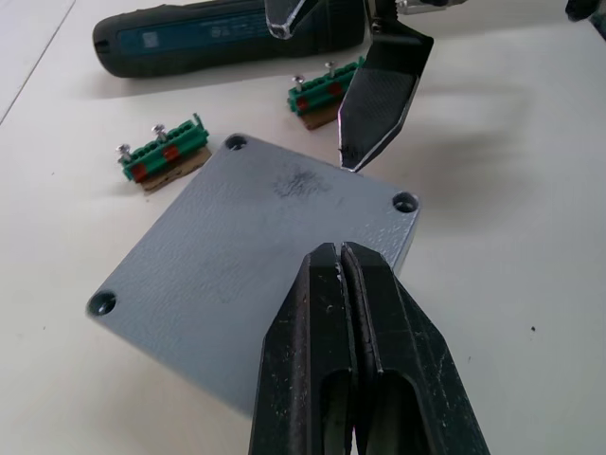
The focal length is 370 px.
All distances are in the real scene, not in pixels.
[INFO] Distance (the spot at pixel column 333, row 26, the spot at pixel column 340, row 137): 11.0 centimetres
[INFO] viewer distance to the spot at pixel column 140, row 272: 11.0 centimetres
[INFO] deeper object, the spot at pixel column 333, row 26 vs the spot at pixel column 355, row 309: The spot at pixel column 333, row 26
[INFO] nearer to lens (the spot at pixel column 248, row 49 / the spot at pixel column 372, row 331): The spot at pixel column 372, row 331
[INFO] 3D distance between the spot at pixel column 355, row 309 and the spot at pixel column 140, row 272: 7.0 centimetres
[INFO] the spot at pixel column 340, row 137 depth (from camera): 15.7 centimetres
[INFO] the spot at pixel column 202, row 367 depth value: 9.5 centimetres
